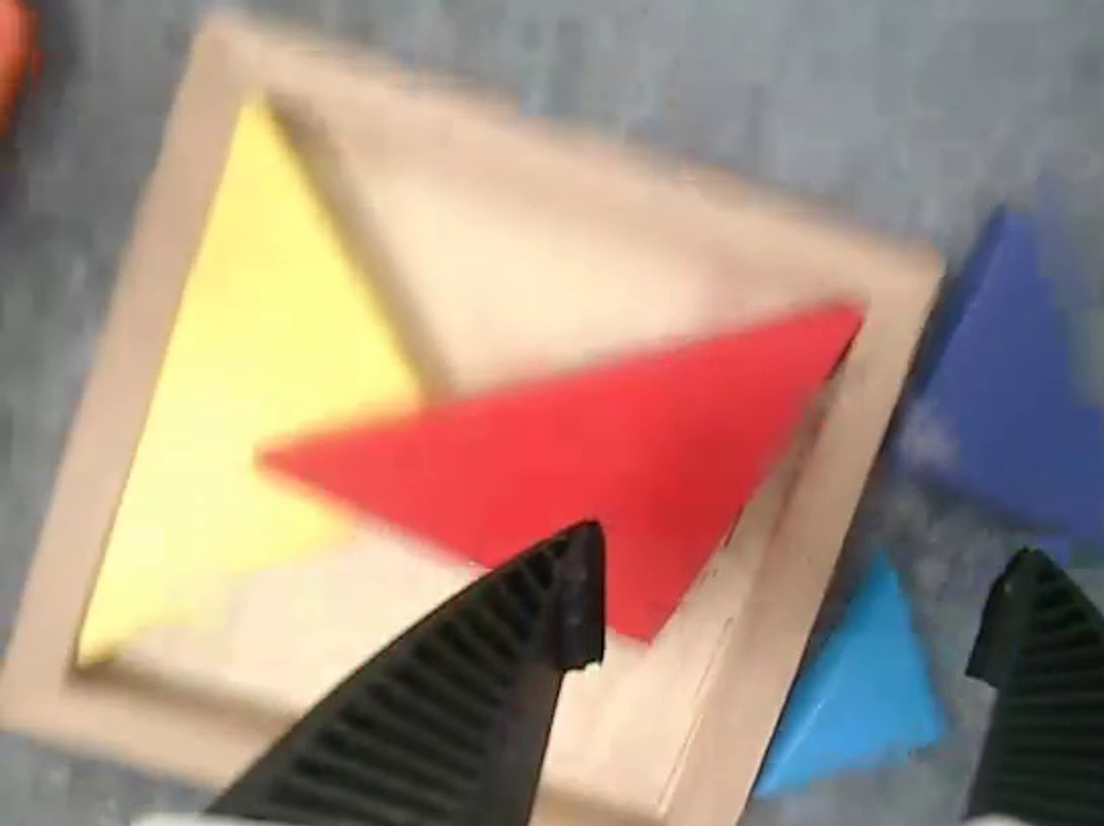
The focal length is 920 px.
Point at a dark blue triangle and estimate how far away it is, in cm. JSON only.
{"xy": [1001, 428], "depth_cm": 15.8}
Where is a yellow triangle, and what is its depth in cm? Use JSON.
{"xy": [286, 347], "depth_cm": 15.2}
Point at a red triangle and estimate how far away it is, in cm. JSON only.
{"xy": [655, 446], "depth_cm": 15.4}
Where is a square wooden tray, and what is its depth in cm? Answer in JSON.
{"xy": [529, 245], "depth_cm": 15.5}
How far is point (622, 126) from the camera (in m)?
0.15
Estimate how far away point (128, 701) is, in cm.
15.5
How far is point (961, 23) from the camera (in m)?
0.15
